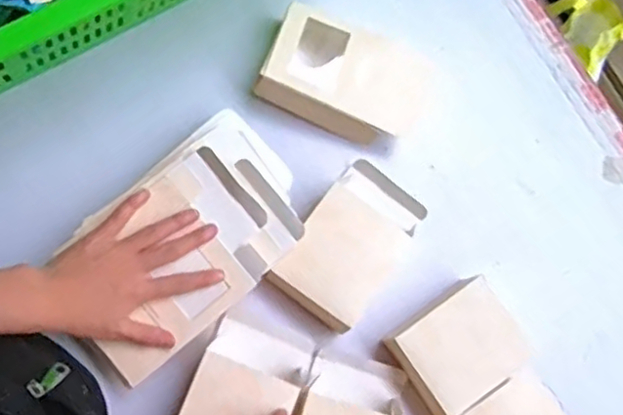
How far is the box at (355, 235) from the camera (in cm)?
61.2
